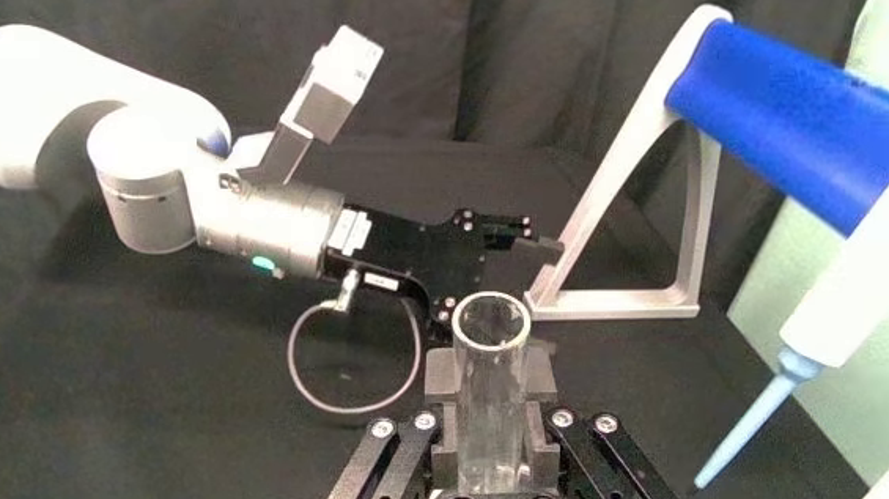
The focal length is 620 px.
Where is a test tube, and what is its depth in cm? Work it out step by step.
Location: (490, 320)
Edges: (458, 393), (524, 393)
Size in the image = 524 - 458 = 66 px
Physical size ≈ 1.7 cm
Depth = focal length * physical size / size in the image = 620 * 1.7 / 66 = 16.0 cm
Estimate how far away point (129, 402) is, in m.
0.399
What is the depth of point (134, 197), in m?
0.365
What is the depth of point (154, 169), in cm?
35.8
